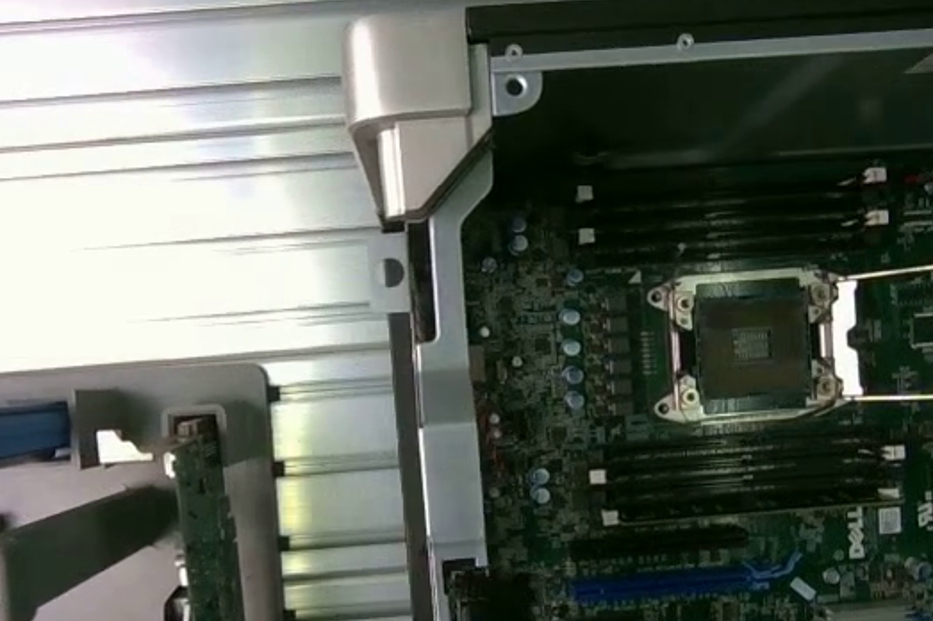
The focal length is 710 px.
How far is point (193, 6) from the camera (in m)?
0.359
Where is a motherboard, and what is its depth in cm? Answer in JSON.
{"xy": [746, 372], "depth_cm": 35.1}
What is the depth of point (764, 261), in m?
0.349
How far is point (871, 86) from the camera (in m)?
0.260
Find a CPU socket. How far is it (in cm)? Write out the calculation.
Pixel: (750, 332)
Edges: (670, 351), (830, 340)
Size in the image = √((830 - 670)² + (351 - 340)²) = 160 px
Real size ≈ 8.0 cm
Distance = focal length · real size / size in the image = 710 · 8.0 / 160 = 35.5 cm
